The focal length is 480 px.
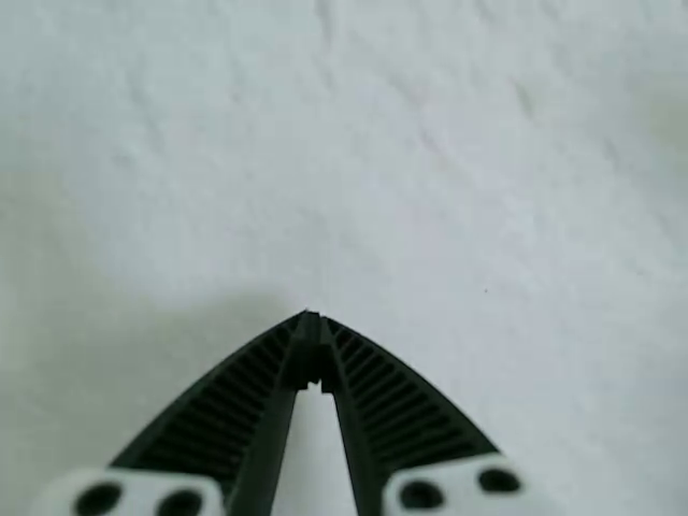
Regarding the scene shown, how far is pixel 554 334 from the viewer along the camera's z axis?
13.8cm

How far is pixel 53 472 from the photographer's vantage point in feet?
0.448

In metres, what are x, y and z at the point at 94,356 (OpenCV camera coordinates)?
(-0.072, 0.029, 0.141)

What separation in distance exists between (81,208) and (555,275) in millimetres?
142

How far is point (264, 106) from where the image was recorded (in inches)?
5.92

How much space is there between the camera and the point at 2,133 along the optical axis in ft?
0.500

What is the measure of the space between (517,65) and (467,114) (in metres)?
0.022

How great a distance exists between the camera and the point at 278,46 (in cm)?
15.3

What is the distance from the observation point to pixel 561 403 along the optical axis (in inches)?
5.33

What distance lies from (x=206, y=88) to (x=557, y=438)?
14.5 centimetres

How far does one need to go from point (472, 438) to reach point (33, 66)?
16.8 cm

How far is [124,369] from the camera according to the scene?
140 millimetres

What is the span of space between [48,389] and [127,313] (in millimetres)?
31

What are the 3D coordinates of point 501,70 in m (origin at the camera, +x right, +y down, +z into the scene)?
(0.048, -0.057, 0.149)

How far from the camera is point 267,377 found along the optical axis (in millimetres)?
105

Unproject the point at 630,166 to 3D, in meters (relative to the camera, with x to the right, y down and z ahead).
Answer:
(0.085, -0.027, 0.144)

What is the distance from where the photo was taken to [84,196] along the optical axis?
0.486 feet

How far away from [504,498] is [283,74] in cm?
12.9
